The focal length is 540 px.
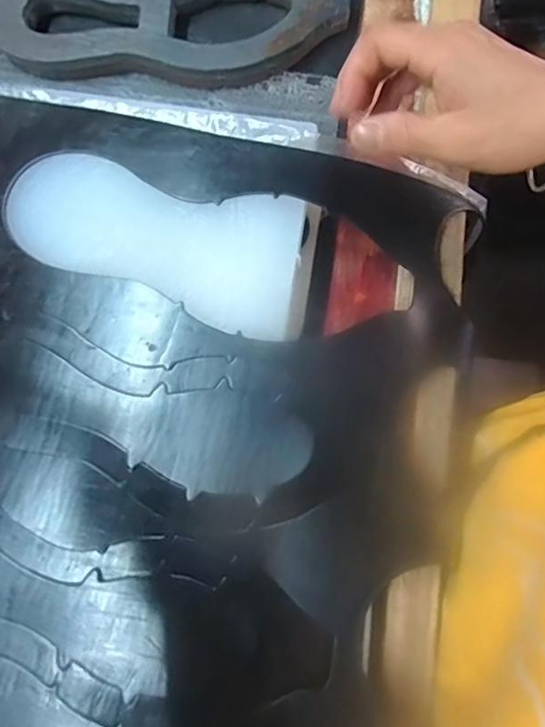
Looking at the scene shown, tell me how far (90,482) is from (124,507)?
0.023m

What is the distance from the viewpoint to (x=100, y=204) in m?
0.330

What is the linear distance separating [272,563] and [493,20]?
714mm

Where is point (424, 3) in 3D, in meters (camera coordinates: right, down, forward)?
(0.116, -0.275, 0.387)

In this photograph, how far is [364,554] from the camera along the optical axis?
30.3 cm

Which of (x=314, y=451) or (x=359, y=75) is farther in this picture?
(x=314, y=451)

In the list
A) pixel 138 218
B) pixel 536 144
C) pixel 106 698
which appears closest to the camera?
pixel 536 144

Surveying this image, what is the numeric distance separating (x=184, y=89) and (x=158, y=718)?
38.4cm

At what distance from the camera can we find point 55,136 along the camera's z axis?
1.106ft

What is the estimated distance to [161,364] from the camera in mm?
311

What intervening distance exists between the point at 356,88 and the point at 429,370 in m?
0.166

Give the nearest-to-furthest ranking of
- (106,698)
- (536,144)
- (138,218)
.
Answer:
(536,144), (106,698), (138,218)

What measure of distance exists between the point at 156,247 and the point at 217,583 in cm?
18.7

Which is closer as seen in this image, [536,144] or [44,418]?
[536,144]

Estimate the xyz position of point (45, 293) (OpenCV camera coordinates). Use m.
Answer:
(-0.130, -0.041, 0.323)

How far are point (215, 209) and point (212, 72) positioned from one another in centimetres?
11.9

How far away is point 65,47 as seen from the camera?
0.371m

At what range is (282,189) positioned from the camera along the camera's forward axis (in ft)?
1.059

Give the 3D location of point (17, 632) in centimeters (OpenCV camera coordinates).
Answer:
(-12.7, 13.4, 29.8)

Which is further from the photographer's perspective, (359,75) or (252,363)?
(252,363)

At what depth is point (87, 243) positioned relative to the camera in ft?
1.071

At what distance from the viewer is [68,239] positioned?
327 mm

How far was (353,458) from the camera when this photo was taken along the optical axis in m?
0.315
